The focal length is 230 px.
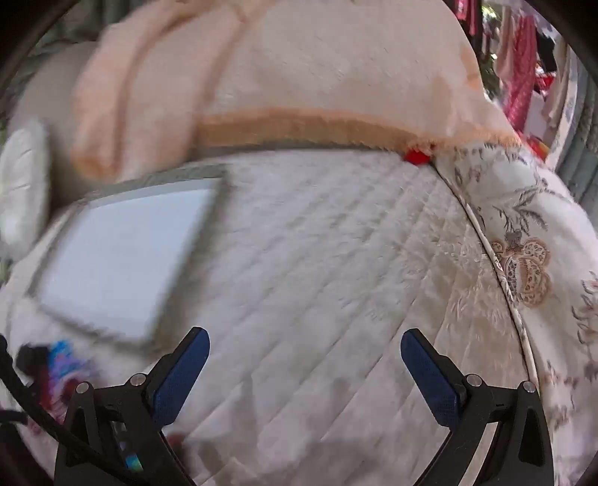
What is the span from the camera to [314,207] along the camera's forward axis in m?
0.25

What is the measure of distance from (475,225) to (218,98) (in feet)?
1.35

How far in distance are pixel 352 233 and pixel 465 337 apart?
15.1 cm

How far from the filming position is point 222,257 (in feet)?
0.71

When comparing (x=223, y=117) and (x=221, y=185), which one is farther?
(x=223, y=117)

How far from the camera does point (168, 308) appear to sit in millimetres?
150

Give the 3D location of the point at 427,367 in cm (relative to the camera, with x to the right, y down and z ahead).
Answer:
(5.2, 4.2, 7.8)

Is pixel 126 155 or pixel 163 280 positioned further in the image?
pixel 126 155

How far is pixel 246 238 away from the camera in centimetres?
22.9

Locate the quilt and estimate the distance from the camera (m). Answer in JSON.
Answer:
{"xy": [318, 261], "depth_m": 0.207}

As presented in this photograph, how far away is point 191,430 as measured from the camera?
12.1 centimetres

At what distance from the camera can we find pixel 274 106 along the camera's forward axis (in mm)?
283

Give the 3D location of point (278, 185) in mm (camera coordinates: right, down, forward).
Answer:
(-28, -100, 279)

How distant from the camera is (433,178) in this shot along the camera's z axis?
322mm

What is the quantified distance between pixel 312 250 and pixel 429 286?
117mm

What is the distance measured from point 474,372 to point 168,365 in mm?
219

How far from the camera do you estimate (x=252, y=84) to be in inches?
9.91
